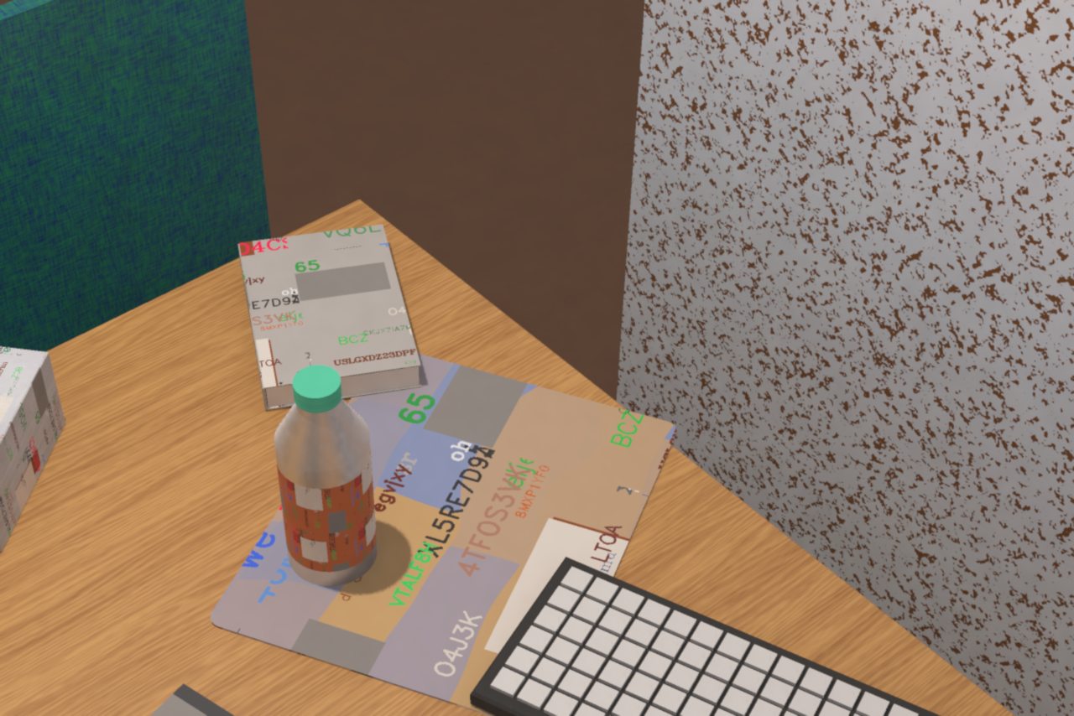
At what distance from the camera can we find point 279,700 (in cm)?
108.9

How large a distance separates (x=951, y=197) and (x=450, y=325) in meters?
0.429

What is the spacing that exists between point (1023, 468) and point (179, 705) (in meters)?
0.792

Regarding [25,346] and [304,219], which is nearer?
[25,346]

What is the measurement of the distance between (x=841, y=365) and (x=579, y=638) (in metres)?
0.605

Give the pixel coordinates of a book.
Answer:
[328,313]

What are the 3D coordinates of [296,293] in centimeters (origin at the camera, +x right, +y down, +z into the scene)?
(-18.8, -5.0, 134.0)

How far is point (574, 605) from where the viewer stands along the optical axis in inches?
44.45

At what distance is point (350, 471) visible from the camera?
1.089m

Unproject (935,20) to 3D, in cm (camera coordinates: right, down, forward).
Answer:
(31.3, -26.5, 134.3)

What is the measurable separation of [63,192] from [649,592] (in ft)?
2.161

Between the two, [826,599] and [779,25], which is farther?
[779,25]

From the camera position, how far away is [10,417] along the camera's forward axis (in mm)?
1166

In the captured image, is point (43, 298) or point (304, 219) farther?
point (304, 219)

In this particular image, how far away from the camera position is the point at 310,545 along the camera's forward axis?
112.9 centimetres

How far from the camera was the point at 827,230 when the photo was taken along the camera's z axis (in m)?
1.552

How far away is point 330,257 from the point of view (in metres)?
1.373

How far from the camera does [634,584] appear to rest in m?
1.164
